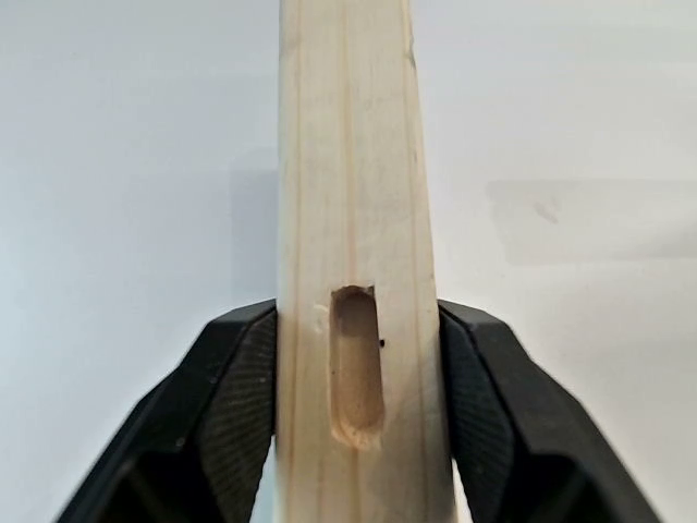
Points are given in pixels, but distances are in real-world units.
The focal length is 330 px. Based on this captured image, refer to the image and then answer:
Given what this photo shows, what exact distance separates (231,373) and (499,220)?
137 mm

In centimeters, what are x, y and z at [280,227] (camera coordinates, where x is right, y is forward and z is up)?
(-2.1, 9.0, 1.6)

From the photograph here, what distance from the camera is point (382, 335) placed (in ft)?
0.260

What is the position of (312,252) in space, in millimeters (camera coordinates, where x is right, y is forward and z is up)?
(-11, 87, 9)

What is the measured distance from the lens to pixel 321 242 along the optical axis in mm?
87

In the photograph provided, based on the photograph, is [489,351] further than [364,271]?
No

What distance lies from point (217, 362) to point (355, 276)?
3.8 centimetres

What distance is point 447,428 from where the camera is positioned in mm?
74

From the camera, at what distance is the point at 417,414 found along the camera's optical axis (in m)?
0.074

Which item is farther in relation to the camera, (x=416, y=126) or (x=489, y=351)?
(x=416, y=126)

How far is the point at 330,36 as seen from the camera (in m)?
0.103

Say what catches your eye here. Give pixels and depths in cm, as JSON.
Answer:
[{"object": "oval mortise", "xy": [357, 368], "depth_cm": 8.0}]

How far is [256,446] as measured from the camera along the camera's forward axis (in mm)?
71

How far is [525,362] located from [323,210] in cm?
6.0

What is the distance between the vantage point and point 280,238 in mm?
89

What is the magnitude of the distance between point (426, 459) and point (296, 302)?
0.047 meters

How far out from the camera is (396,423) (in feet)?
0.244
